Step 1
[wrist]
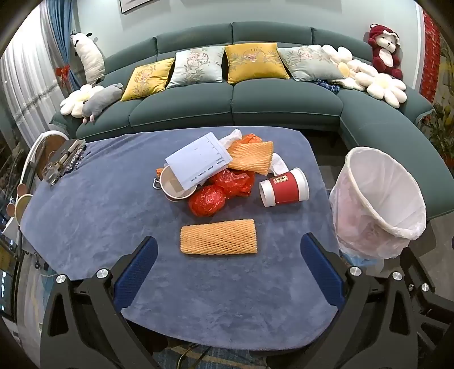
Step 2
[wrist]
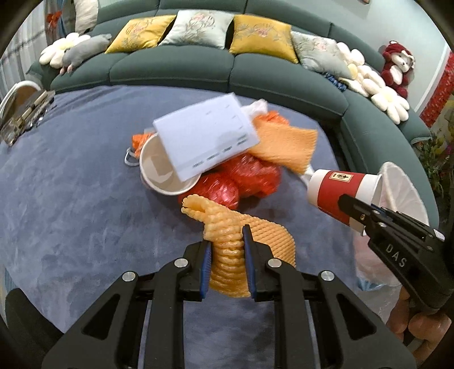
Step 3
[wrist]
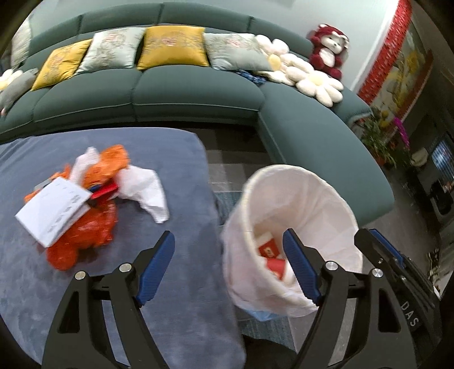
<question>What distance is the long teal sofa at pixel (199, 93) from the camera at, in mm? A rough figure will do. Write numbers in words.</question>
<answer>seven hundred seventy-five millimetres</answer>
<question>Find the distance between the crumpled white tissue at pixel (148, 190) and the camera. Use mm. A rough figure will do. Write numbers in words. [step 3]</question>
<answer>two hundred eighty-nine millimetres</answer>
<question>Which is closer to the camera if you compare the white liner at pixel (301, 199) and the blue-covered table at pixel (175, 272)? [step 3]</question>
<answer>the blue-covered table</answer>
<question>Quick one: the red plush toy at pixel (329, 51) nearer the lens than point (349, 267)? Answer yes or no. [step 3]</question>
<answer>no</answer>
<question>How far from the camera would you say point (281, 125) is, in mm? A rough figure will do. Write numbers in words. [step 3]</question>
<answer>seven hundred forty-six millimetres</answer>
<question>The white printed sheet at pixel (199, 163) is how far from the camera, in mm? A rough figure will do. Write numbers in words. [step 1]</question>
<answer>three hundred twenty-five millimetres</answer>
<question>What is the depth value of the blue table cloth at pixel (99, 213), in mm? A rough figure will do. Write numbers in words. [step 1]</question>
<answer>three hundred eighty millimetres</answer>
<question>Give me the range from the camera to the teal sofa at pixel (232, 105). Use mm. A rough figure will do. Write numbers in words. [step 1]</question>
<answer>nine hundred forty millimetres</answer>
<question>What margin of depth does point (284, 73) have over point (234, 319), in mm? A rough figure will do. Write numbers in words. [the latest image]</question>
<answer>nine hundred forty-seven millimetres</answer>
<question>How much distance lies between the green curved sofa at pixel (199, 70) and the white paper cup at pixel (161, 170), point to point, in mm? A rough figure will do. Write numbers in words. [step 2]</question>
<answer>seven hundred eighty-eight millimetres</answer>
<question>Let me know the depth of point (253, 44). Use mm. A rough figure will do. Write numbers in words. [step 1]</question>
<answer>one thousand twenty-nine millimetres</answer>
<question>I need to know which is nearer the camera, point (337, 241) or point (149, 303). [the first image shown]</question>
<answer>point (149, 303)</answer>
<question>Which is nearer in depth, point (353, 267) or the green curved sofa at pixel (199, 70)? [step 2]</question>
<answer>point (353, 267)</answer>
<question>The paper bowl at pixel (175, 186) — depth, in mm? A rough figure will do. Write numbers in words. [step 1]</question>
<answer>three hundred twenty-one millimetres</answer>
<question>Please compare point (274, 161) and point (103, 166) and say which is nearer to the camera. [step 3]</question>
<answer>point (103, 166)</answer>
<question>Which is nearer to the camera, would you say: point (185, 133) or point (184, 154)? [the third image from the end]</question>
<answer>point (184, 154)</answer>
